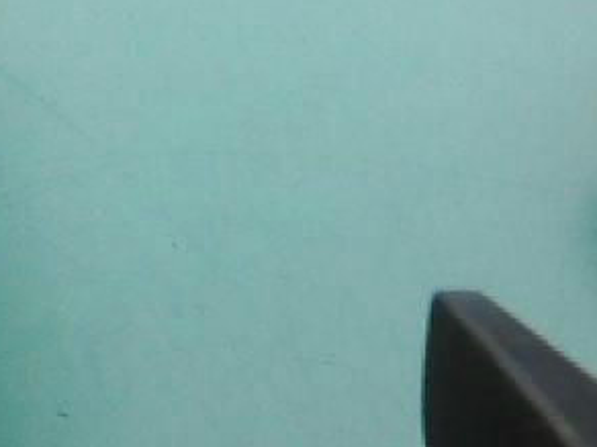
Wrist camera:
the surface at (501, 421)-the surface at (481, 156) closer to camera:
The surface at (501, 421).
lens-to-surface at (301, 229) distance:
392 mm.
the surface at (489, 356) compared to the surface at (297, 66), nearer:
The surface at (489, 356).
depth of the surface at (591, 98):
437 mm.
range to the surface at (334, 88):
433 mm.
